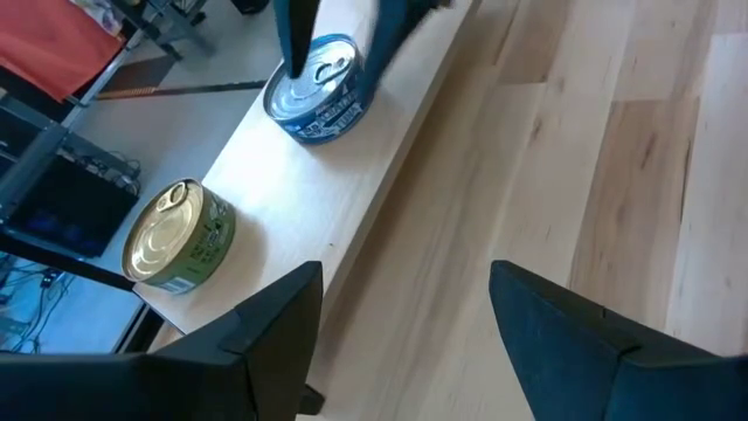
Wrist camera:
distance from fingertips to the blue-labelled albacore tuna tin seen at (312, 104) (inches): 7.6
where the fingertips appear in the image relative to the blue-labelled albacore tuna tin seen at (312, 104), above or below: below
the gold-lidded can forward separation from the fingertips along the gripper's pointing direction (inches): 5.9
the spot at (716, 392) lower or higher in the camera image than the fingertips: lower
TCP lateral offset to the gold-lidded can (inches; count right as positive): -5.9
